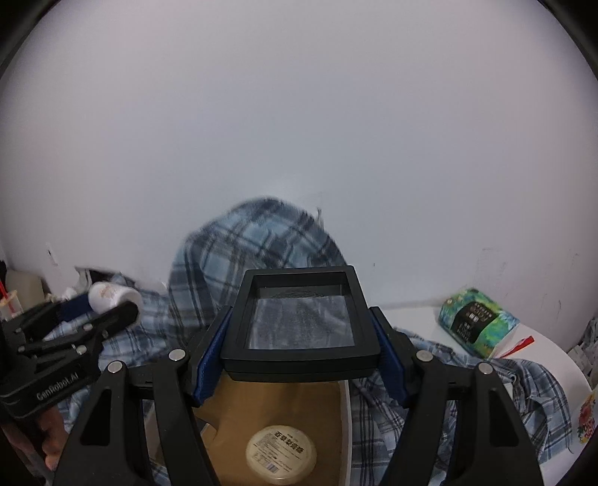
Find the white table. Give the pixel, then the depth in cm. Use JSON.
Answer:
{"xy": [419, 318], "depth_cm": 37.8}

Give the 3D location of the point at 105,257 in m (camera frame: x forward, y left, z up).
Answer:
(0.446, 0.505, -0.020)

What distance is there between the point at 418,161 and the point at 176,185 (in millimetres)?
412

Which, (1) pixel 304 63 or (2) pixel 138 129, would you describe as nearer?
(1) pixel 304 63

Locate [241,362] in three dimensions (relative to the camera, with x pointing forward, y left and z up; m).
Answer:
(0.083, 0.023, -0.046)

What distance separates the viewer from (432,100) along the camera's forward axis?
0.846 feet

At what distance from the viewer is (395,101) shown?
0.270m

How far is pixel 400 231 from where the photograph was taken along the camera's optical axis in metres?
0.358

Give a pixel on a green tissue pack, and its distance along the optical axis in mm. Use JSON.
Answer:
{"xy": [477, 322], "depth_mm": 267}

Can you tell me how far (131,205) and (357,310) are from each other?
48.6 centimetres

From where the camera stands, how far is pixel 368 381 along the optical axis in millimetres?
251

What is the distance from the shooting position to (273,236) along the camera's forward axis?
23.9 cm

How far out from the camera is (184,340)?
27.7 cm

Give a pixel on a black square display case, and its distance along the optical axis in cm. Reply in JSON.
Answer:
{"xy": [299, 318], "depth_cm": 11.2}

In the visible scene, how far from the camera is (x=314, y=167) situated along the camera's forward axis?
1.086ft

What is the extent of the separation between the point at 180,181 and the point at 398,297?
460mm

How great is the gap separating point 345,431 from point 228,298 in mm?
201

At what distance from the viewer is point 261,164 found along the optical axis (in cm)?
33.6

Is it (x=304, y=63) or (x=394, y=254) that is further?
(x=394, y=254)

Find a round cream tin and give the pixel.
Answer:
(281, 451)

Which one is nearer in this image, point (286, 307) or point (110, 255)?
point (286, 307)
